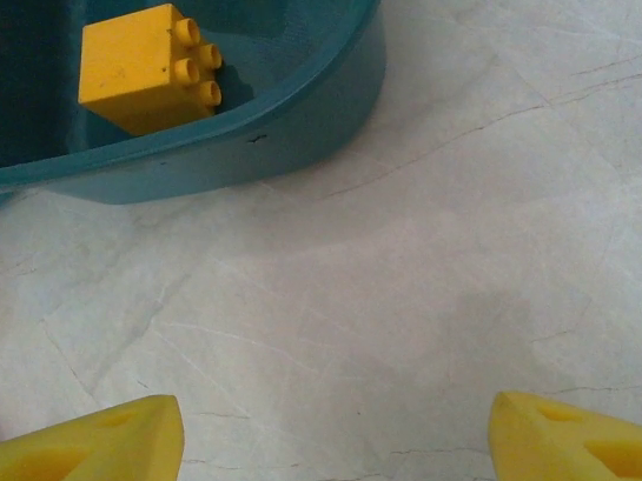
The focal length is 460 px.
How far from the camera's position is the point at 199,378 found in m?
0.173

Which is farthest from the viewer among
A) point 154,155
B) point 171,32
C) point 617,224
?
point 171,32

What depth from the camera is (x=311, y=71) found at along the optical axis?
0.347 ft

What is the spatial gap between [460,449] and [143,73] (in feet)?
0.533

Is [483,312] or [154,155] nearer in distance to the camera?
[154,155]

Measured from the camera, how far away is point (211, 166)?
14.1 cm

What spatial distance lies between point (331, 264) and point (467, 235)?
4.7 cm

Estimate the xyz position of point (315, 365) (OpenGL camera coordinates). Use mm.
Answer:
(-2, -43, -160)

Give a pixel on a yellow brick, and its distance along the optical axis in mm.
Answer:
(145, 68), 161 mm

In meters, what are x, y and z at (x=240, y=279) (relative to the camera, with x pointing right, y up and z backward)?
(-0.030, -0.015, -0.175)

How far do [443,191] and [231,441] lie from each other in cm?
11.6

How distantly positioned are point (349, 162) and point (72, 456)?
0.126 meters

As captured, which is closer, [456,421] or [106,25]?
[456,421]

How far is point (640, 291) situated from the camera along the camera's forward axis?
0.133 metres

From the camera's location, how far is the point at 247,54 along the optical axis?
0.189m

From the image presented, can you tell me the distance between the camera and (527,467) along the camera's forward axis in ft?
0.250

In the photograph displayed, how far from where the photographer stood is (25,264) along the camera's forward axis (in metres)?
0.211

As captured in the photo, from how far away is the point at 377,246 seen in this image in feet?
0.526
